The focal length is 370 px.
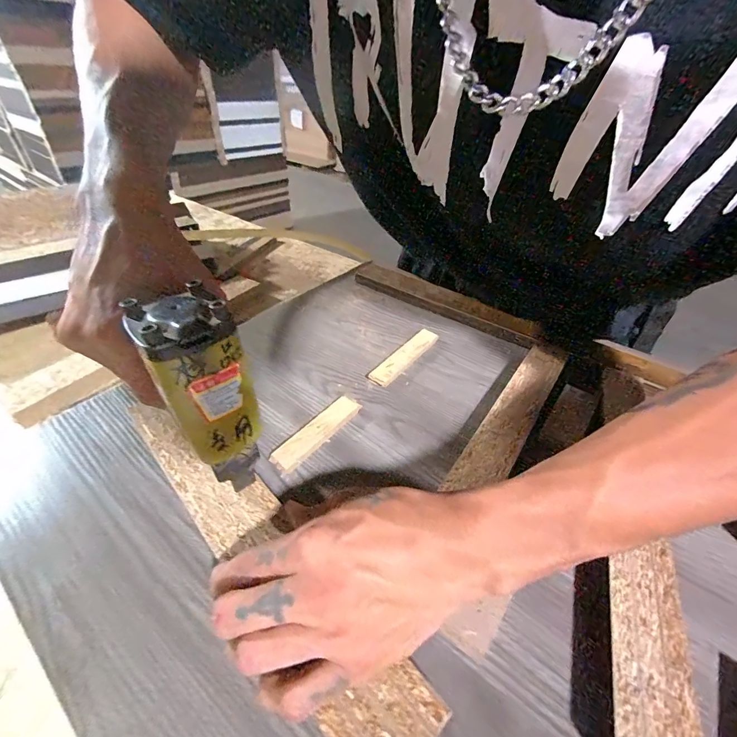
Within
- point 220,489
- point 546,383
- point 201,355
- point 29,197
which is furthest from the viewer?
point 29,197

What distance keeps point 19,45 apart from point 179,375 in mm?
1564

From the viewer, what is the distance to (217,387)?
7.26 inches

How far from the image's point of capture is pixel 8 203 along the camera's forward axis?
482mm

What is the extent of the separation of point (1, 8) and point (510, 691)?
5.853 ft

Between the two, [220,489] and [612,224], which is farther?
[220,489]

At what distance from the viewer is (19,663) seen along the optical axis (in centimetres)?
20.8

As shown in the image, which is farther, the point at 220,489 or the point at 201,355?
the point at 220,489

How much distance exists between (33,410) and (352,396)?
29.5 cm

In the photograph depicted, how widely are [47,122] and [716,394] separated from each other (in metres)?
1.70

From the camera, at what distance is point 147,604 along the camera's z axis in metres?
0.22

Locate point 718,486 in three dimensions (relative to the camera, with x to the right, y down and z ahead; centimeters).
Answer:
(16.2, 5.5, 17.0)

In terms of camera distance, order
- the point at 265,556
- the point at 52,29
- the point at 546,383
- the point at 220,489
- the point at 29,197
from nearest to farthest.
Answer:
the point at 265,556 < the point at 220,489 < the point at 546,383 < the point at 29,197 < the point at 52,29

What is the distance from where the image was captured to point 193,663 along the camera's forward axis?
201 mm

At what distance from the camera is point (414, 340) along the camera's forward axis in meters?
0.43

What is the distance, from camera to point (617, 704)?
178mm

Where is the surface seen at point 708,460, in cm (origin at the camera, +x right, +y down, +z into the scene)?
(16.0, 4.3, 17.2)

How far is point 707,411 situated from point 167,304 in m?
0.27

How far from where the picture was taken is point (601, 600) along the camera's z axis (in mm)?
215

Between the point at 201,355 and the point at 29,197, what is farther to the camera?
the point at 29,197

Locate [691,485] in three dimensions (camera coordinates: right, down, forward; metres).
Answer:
(0.153, 0.056, 0.173)

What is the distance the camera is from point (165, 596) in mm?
227

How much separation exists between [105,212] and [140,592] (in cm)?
22.8
